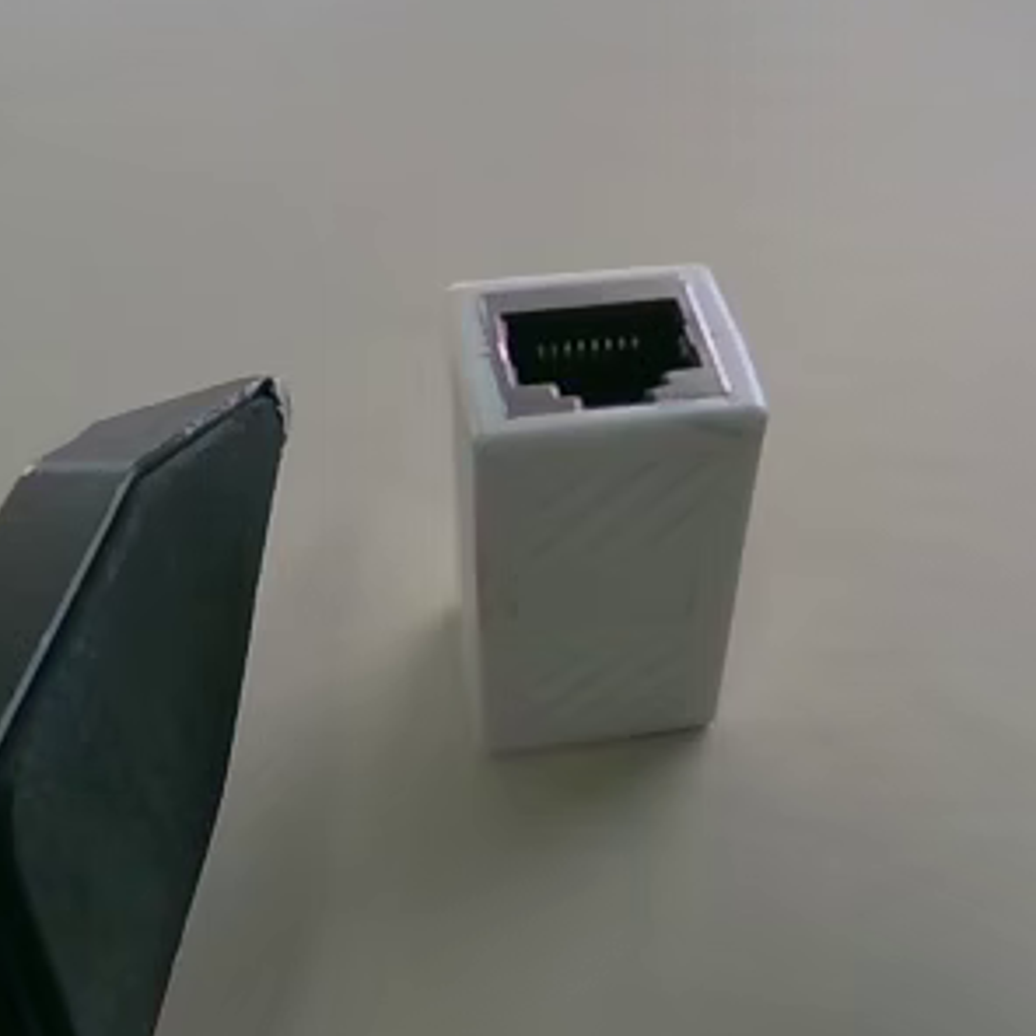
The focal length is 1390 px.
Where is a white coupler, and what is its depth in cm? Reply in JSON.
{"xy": [603, 509], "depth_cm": 10.3}
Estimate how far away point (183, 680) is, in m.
0.080
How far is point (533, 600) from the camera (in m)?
0.107
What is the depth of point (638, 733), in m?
0.119
